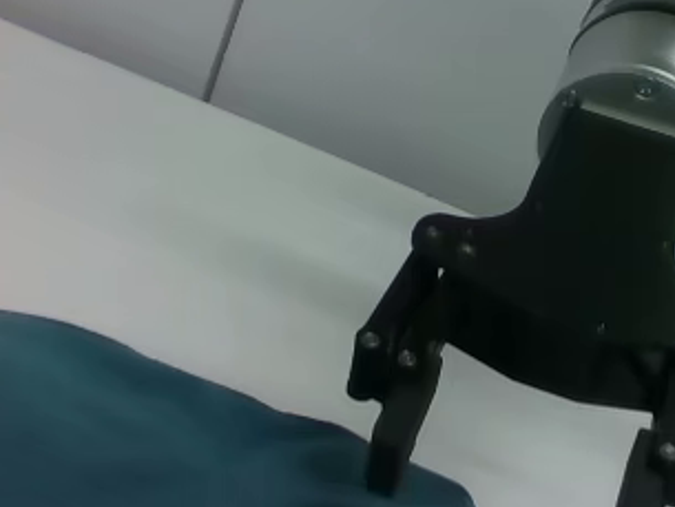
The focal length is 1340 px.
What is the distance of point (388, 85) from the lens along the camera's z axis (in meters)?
0.871

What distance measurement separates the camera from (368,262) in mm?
700

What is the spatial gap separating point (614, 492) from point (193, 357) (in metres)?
0.176

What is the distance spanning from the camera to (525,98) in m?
0.854

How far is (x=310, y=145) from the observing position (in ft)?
2.928

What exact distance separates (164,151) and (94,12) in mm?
187

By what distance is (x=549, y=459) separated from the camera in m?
0.552

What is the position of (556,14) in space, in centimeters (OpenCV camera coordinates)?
(13.8, -15.1, 83.4)

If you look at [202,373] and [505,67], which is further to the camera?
[505,67]

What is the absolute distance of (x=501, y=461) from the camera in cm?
53.5

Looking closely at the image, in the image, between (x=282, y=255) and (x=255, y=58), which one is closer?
(x=282, y=255)

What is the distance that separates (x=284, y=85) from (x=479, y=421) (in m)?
0.382

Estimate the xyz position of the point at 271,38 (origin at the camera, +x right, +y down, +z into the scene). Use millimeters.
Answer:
(-44, -141, 879)

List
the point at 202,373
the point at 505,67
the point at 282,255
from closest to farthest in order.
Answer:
the point at 202,373 < the point at 282,255 < the point at 505,67

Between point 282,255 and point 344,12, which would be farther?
point 344,12

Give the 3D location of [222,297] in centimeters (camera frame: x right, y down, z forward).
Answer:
(-5.0, 1.9, 59.3)

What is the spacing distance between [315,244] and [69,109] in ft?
0.569

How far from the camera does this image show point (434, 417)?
554 millimetres

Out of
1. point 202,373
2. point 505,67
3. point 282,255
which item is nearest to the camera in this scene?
point 202,373

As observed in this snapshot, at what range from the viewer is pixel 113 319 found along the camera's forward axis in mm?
536

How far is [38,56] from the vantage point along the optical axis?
0.848m

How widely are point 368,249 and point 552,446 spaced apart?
0.629ft

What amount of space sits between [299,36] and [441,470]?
430 millimetres
